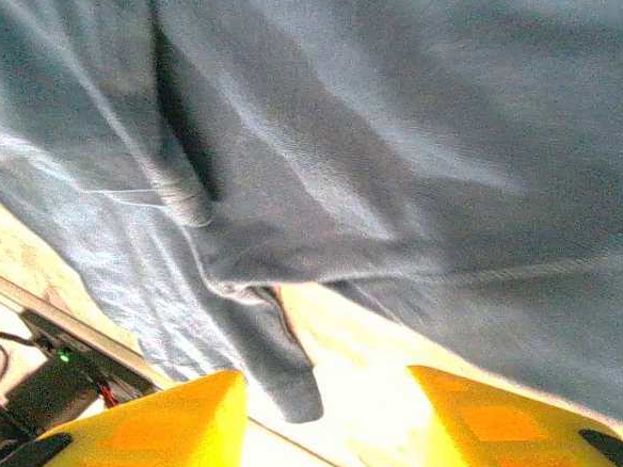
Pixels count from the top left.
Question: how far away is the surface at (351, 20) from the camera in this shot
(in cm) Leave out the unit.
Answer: 8.6

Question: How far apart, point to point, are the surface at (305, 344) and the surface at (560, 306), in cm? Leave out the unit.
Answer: 10.3

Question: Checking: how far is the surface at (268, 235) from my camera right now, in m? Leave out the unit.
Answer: 0.145

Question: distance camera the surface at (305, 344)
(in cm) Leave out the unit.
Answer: 17.6

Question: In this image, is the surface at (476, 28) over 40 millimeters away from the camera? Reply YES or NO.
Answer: YES

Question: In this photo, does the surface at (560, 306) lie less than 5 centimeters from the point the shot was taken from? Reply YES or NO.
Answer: NO

